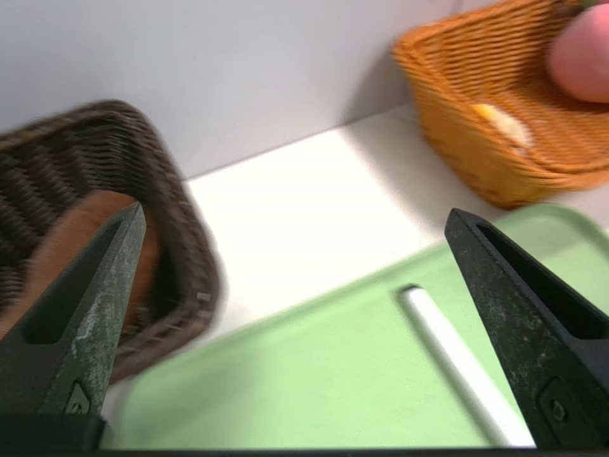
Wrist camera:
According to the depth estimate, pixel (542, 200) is 347 millimeters from the camera.
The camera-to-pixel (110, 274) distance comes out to 87 millimeters.
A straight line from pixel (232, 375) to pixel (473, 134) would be 241 millimeters long.
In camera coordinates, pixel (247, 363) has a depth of 281 millimeters.
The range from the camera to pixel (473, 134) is 307 millimeters.
